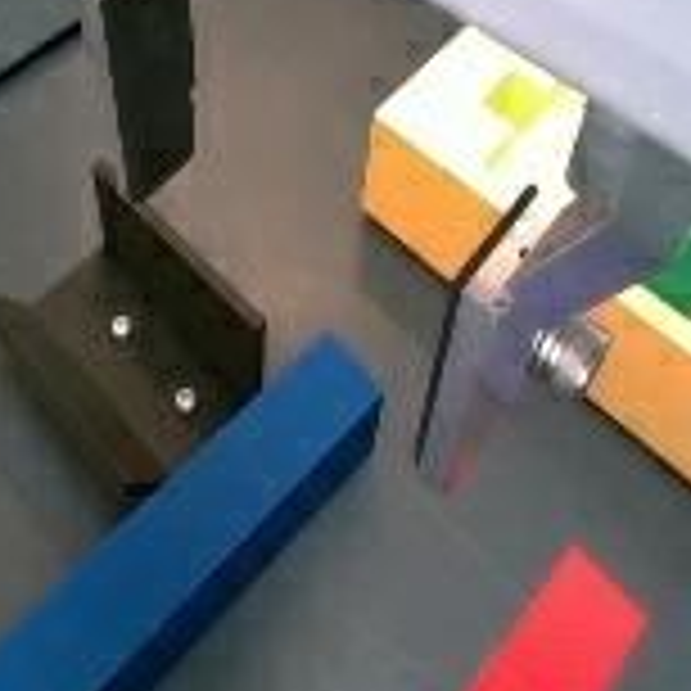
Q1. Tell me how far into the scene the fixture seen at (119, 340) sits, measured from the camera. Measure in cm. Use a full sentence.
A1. From the lens, the fixture seen at (119, 340) is about 35.2 centimeters away.

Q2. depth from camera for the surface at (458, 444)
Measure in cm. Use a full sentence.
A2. The distance from the camera to the surface at (458, 444) is 11.9 centimeters.

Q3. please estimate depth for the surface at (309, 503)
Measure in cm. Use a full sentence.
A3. In this image, the depth of the surface at (309, 503) is roughly 31.4 centimeters.

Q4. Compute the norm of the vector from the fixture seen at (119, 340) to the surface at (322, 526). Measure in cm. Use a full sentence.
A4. The real-world distance between the fixture seen at (119, 340) and the surface at (322, 526) is approximately 12.7 centimeters.

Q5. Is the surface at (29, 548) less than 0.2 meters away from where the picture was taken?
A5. No.

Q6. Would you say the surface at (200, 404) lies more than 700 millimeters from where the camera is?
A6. No.

